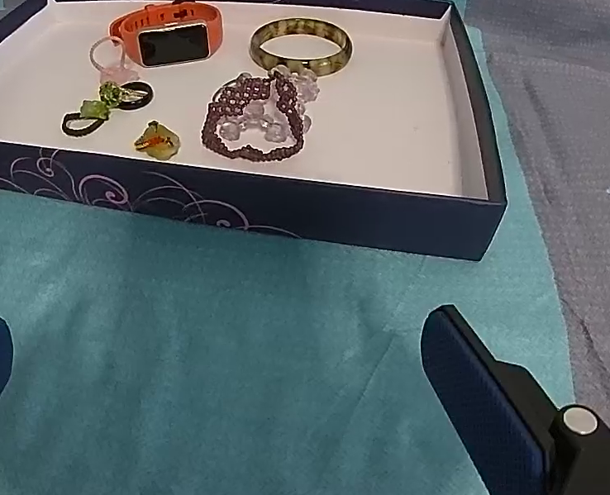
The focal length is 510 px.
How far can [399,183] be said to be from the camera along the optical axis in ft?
0.726

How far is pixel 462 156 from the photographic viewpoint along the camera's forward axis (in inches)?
9.23

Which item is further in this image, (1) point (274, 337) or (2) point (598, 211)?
(2) point (598, 211)

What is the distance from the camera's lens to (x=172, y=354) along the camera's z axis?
0.536 ft

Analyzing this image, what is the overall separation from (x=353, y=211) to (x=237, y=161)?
7.0 cm

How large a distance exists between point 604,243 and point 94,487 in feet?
0.719

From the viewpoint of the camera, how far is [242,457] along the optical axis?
0.142m

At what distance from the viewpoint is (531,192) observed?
0.222 metres

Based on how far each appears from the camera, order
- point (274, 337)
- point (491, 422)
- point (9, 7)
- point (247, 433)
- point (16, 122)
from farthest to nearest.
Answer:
point (9, 7) > point (16, 122) > point (274, 337) > point (247, 433) > point (491, 422)

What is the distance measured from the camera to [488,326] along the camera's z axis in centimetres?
17.5

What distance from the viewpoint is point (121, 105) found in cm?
24.7

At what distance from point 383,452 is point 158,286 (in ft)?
0.324

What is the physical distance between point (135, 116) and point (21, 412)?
16.3 cm

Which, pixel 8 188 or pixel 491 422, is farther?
pixel 8 188

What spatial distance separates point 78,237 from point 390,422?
0.139 m

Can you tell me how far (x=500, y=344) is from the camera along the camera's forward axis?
17.0 centimetres

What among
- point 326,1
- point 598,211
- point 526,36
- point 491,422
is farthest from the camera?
point 526,36

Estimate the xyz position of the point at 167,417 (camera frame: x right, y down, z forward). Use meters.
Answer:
(-0.041, 0.054, 0.148)

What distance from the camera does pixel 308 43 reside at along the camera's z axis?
0.302 meters

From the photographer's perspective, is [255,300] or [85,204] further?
[85,204]

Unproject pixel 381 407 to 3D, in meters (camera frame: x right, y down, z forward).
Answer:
(0.025, 0.051, 0.154)

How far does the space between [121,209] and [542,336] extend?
175mm

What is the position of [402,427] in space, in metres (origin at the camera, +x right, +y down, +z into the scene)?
(0.032, 0.056, 0.150)
